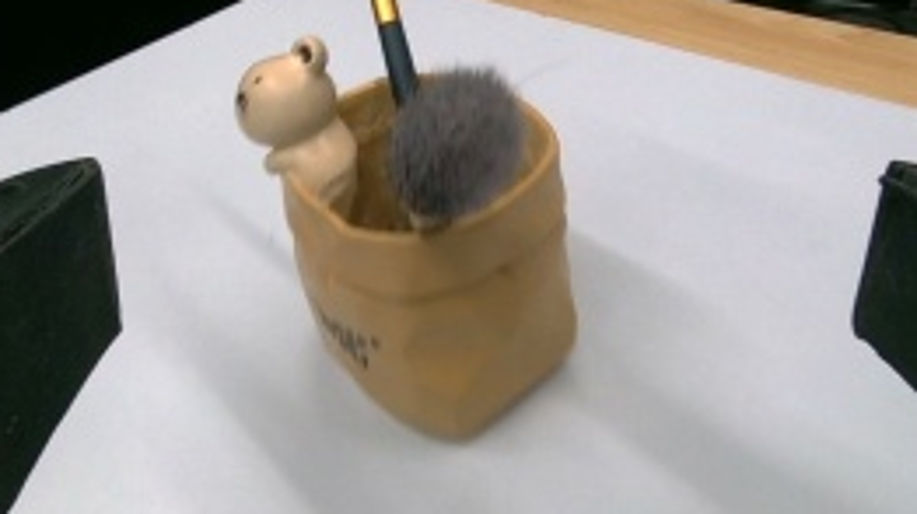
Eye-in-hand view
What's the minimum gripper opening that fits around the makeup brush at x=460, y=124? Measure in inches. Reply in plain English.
It's about 0.9 inches across.
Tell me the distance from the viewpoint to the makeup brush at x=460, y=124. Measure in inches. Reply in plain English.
Approximately 4.7 inches.
